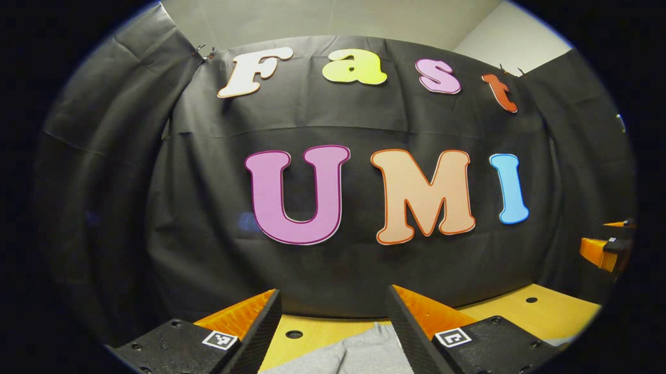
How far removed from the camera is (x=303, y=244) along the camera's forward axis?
1.809 feet

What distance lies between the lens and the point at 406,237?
1.783 feet

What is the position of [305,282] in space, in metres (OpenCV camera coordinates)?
(-0.082, 0.323, 0.546)

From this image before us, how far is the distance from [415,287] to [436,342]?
59.8 cm

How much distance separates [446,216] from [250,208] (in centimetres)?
58.8

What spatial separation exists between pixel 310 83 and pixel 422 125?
1.337 feet

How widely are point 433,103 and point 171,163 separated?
37.60 inches

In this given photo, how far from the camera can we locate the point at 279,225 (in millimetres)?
558

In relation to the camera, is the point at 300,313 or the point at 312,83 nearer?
the point at 300,313

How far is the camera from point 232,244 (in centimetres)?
55.2

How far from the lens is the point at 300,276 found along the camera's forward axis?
548 mm

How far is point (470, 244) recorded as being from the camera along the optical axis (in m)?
0.53

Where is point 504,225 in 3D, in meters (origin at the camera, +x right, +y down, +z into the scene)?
(0.604, 0.139, 0.518)

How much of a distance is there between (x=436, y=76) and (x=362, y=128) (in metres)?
0.46

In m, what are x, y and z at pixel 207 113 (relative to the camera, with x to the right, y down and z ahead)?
(-0.457, -0.317, 0.604)

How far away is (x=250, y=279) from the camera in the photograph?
54.8 cm

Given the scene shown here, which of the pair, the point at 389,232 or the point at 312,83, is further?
the point at 312,83

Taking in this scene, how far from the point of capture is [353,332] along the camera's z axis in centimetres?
46.7

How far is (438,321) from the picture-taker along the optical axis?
75mm

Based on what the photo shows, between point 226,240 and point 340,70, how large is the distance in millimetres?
767
